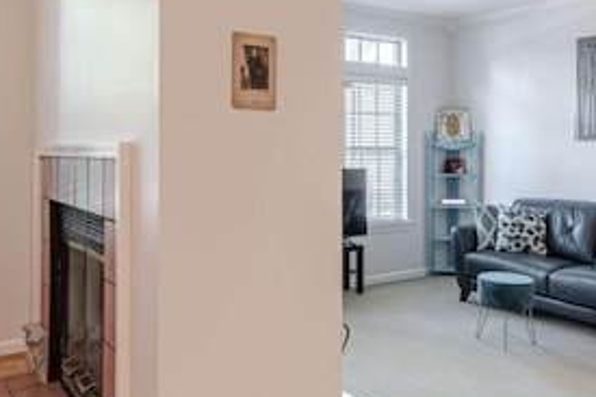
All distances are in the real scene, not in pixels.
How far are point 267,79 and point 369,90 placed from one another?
14.3 feet

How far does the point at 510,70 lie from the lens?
5.94 m

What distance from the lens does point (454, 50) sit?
6552 mm

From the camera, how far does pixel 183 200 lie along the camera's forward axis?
1.74m

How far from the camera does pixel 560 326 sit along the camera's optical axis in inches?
181

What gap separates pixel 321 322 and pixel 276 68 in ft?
2.77

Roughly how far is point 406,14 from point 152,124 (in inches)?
197

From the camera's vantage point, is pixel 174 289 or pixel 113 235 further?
pixel 113 235

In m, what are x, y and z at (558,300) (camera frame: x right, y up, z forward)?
(1.97, -0.75, 4.51)

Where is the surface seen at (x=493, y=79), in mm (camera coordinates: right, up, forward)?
(2051, 1262, 6133)

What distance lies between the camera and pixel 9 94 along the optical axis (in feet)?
11.5

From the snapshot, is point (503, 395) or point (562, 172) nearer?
point (503, 395)

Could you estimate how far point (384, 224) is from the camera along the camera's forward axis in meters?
6.16

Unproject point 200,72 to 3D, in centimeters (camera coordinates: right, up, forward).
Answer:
(-28, 37, 174)

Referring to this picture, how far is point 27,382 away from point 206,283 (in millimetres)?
1814

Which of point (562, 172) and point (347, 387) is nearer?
point (347, 387)

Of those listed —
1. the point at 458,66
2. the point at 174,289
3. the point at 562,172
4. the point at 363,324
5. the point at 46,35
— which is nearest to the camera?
the point at 174,289

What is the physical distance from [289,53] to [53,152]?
1.58m

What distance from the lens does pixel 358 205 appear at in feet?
17.6

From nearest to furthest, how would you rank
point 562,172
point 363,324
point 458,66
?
1. point 363,324
2. point 562,172
3. point 458,66

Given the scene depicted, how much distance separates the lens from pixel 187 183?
5.71 feet

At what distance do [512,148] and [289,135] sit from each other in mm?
4685

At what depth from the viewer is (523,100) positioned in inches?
230
